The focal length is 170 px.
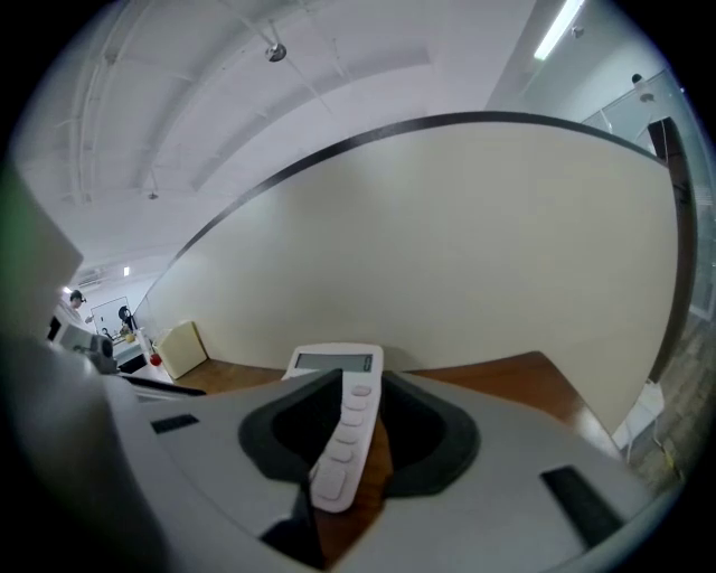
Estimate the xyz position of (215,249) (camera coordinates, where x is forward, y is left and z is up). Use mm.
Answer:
(227, 239, 62)

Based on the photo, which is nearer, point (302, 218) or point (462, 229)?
point (462, 229)

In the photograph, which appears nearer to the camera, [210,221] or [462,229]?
[462,229]

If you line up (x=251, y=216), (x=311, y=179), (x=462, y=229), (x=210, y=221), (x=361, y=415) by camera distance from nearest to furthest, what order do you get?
(x=361, y=415) → (x=462, y=229) → (x=311, y=179) → (x=251, y=216) → (x=210, y=221)

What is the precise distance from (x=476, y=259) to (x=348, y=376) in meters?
0.165

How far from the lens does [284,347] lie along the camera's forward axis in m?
0.225

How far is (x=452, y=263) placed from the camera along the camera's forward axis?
145mm

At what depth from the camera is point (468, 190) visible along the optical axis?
0.126m

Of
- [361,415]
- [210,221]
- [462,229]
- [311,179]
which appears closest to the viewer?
[361,415]

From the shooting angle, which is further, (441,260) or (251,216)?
(251,216)

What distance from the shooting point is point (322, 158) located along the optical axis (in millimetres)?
154

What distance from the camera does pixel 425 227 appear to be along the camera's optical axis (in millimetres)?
145

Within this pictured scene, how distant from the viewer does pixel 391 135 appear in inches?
5.20

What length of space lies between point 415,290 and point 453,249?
5.3 centimetres

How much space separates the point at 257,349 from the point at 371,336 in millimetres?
198

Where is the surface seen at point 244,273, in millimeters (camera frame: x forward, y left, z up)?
(217, 166, 18)

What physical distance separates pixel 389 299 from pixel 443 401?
11.3 cm

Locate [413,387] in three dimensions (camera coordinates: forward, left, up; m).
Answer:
(0.078, -0.028, -0.053)

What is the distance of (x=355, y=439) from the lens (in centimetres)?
9.8

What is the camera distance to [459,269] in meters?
0.145

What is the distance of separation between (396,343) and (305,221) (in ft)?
0.547

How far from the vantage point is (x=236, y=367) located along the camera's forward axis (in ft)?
0.861

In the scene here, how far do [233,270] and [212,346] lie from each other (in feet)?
0.744
